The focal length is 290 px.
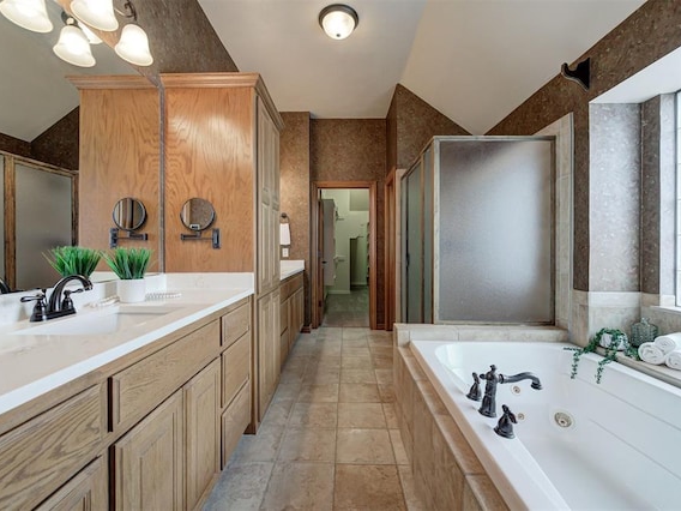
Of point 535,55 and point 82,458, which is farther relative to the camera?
point 535,55

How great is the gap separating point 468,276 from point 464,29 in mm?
1762

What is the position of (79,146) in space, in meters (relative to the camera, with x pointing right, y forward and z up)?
(-1.15, 1.29, 0.48)

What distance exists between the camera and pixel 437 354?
165 centimetres

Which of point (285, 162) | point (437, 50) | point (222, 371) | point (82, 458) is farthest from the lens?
point (285, 162)

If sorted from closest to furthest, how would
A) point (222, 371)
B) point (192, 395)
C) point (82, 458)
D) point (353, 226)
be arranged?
point (82, 458)
point (192, 395)
point (222, 371)
point (353, 226)

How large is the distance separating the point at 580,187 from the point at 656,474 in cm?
139

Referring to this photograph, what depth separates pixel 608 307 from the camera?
1.67 metres

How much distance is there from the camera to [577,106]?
175 cm

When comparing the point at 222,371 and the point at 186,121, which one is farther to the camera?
the point at 186,121

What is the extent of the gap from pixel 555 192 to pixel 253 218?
6.27 feet

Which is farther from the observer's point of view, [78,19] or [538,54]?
[538,54]

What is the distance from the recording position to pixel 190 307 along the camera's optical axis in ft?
4.08

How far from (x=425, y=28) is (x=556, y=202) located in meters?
1.72

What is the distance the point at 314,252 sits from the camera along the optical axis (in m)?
3.96

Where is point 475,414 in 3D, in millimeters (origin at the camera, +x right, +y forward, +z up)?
(474, 1036, -560)

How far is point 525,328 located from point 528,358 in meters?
0.25

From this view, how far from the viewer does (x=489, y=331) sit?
186cm

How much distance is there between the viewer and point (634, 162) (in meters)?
1.67

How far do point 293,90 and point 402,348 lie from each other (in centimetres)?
305

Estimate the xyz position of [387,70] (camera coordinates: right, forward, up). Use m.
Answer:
(0.48, 3.01, 1.90)

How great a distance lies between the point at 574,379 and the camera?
156cm

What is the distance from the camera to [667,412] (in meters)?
1.17
